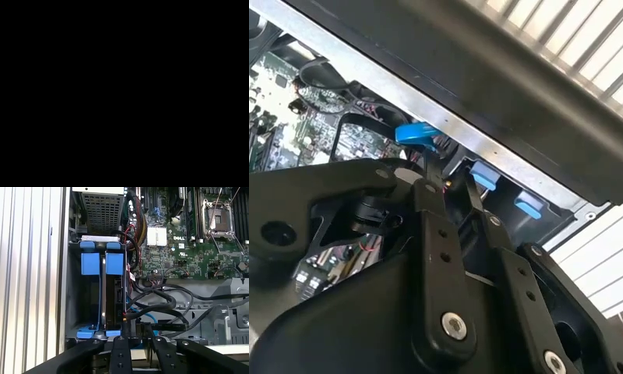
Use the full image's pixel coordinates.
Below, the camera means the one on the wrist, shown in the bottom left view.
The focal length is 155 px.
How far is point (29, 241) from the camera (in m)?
0.329
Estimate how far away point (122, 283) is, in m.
0.191
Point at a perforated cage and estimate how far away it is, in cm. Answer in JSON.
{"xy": [103, 210], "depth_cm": 22.0}
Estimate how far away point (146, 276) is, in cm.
32.6
